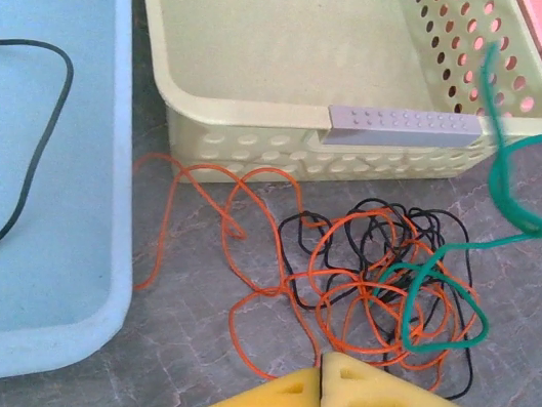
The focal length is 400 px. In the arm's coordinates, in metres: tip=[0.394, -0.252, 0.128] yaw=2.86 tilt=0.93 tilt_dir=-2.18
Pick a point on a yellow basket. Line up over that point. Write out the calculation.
Yellow basket: pixel (326, 80)
Where the gripper would land: (230, 389)
Offset right in the image ~ 0.047 m
Offset up in the image ~ 0.196 m
Image right, in the arm's axes = (cos(yaw), sin(yaw)) = (cos(2.86), sin(2.86)) = (-0.961, 0.278)
Image up, in the arm's axes = (-sin(yaw), cos(yaw)) = (-0.278, -0.961)
Move = offset right * image right + offset up * image up = 0.047 * (-0.961, 0.278) + 0.196 * (-0.278, -0.961) = (-0.100, -0.175) m
New position = tip + move = (0.394, -0.252) + (-0.100, -0.175) = (0.294, -0.427) m
Length of the move = sqrt((-0.100)**2 + (-0.175)**2) = 0.202 m
Already lined up (within 0.02 m)? 0.202 >= 0.02, so no
